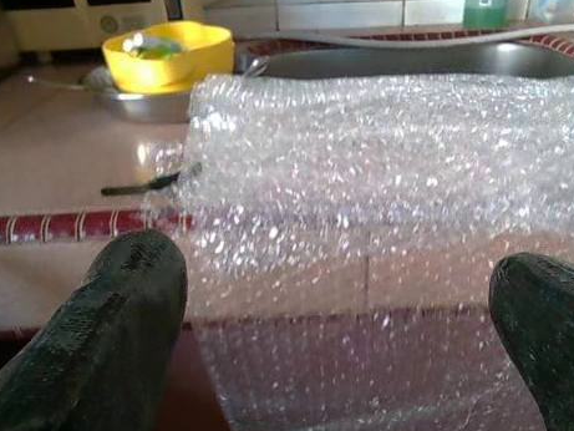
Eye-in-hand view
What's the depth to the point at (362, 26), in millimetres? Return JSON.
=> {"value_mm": 777}
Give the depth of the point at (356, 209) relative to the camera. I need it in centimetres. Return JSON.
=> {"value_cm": 26.8}
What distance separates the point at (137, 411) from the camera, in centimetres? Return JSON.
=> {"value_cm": 7.4}
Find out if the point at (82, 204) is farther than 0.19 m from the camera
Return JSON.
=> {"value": true}
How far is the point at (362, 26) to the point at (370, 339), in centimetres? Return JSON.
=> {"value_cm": 59.2}
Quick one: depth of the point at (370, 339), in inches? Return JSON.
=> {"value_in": 12.5}
